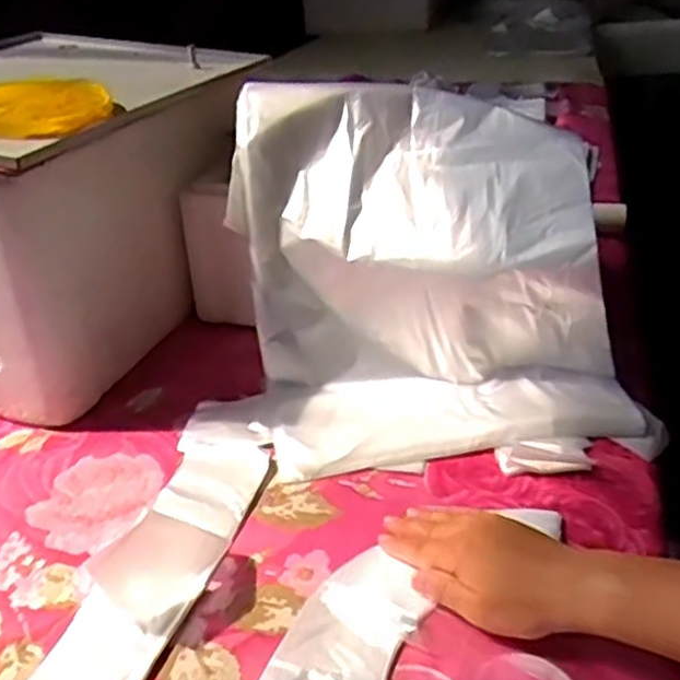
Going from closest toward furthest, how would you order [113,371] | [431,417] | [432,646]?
[432,646] < [431,417] < [113,371]

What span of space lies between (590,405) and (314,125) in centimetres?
34.7

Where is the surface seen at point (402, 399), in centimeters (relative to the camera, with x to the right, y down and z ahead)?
(5.5, 5.2, 68.2)

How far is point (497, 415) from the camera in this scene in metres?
0.64

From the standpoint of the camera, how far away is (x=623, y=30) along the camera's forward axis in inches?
102.75

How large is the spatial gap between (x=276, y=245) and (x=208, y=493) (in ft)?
0.75

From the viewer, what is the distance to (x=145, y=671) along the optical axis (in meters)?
0.47

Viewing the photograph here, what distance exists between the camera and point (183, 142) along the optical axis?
2.405 ft

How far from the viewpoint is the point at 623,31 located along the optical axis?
260.8 centimetres

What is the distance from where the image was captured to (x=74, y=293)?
0.66 meters

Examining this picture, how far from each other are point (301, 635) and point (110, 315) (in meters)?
0.35

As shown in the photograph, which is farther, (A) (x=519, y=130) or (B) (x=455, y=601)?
(A) (x=519, y=130)

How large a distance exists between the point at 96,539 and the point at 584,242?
44.0 centimetres

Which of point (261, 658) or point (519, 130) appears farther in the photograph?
point (519, 130)

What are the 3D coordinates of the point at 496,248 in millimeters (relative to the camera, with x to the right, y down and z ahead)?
(129, -75, 638)

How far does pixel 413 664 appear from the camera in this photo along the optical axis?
46.8cm

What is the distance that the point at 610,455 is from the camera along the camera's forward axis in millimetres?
625

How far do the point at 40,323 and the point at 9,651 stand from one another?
255mm

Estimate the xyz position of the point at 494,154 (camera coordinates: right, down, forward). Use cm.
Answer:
(13.2, -15.8, 65.8)

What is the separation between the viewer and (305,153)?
2.314 ft

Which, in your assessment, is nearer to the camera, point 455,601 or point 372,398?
point 455,601

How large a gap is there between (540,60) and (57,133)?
5.310ft

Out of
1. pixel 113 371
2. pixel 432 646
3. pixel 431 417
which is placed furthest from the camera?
pixel 113 371
